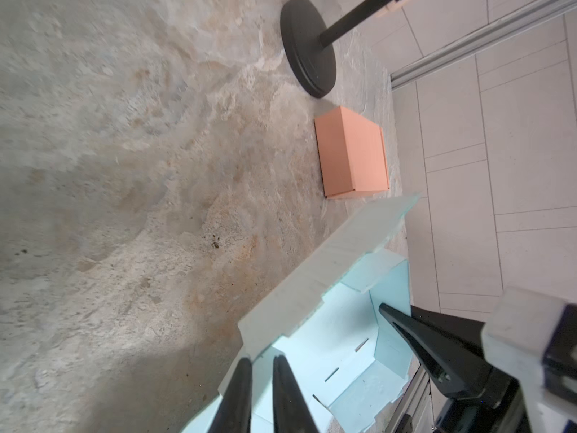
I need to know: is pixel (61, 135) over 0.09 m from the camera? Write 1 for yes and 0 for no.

1

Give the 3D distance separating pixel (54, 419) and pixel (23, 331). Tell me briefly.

Roughly 0.046 m.

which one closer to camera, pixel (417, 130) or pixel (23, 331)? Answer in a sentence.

Pixel (23, 331) is in front.

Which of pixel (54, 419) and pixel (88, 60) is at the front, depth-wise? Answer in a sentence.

Pixel (54, 419) is in front.

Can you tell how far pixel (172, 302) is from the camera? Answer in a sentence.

I'd say 0.161 m.

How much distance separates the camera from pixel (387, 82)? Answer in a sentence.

It's 0.676 m away.

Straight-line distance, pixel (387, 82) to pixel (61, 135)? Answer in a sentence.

My estimate is 0.724 m.

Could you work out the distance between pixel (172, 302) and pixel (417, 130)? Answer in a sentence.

It's about 0.758 m.

